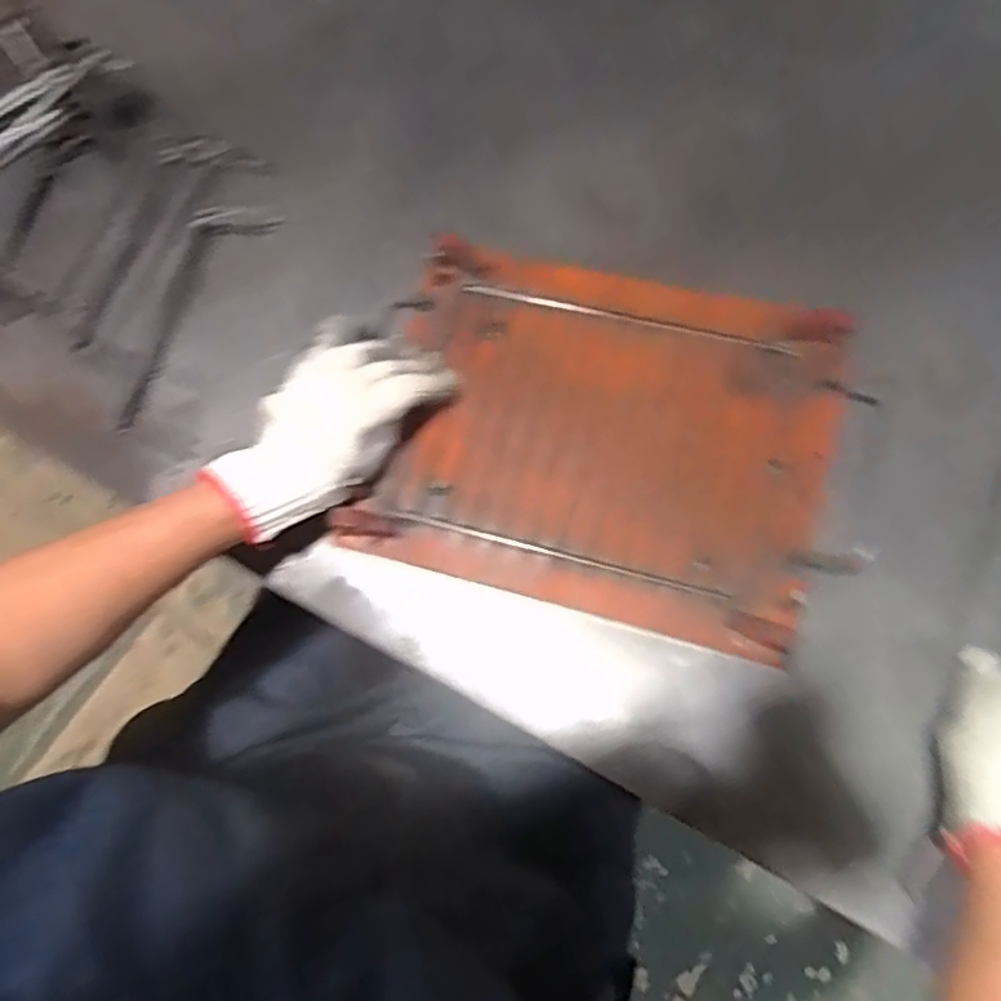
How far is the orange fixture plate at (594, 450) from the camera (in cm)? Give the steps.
Opposite edges: (407, 332), (835, 450)
Actual size ≈ 30.2 cm
Size in pixels = sqrt((835 - 407)^2 + (450 - 332)^2) = 444 px
Focal length ≈ 740 px
Distance = focal length * actual size / size in pixels = 740 * 30.2 / 444 = 50.3 cm
